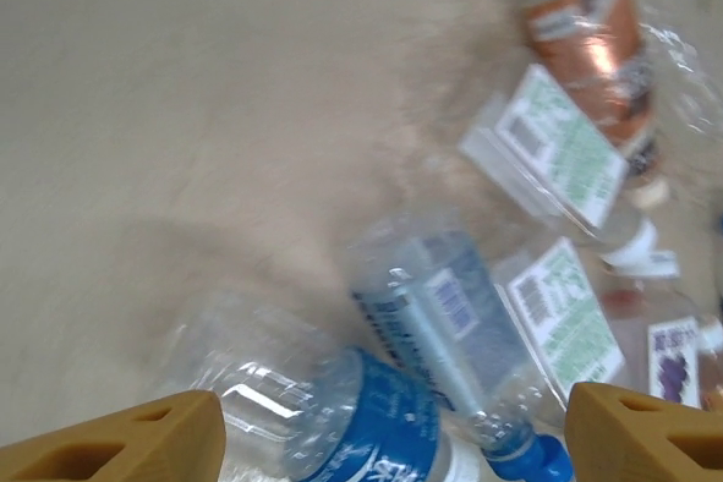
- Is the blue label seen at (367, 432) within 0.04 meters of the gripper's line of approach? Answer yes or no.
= no
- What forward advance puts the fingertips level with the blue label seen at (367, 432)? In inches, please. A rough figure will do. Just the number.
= 3
